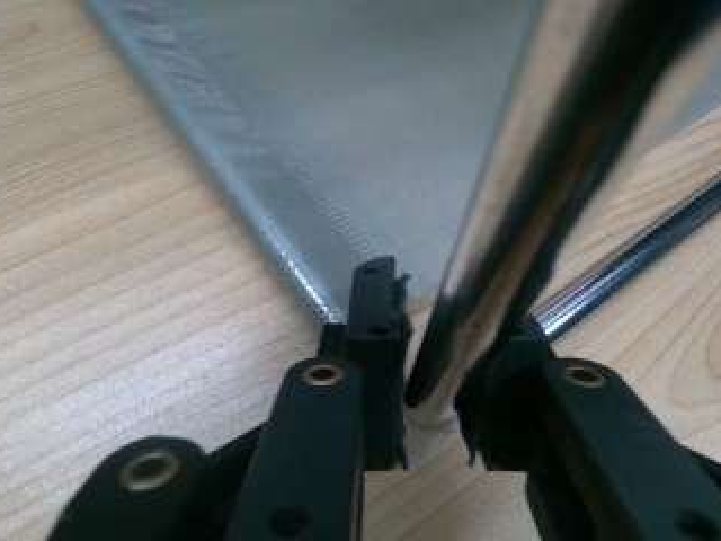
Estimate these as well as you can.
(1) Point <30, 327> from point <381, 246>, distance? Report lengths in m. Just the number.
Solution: 0.093
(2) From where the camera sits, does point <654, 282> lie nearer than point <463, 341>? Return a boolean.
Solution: false
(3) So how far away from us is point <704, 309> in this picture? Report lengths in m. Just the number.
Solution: 0.135
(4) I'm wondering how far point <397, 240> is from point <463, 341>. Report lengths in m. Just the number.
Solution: 0.077
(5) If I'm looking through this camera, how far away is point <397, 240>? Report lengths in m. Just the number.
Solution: 0.143
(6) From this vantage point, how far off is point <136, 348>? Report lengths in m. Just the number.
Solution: 0.123
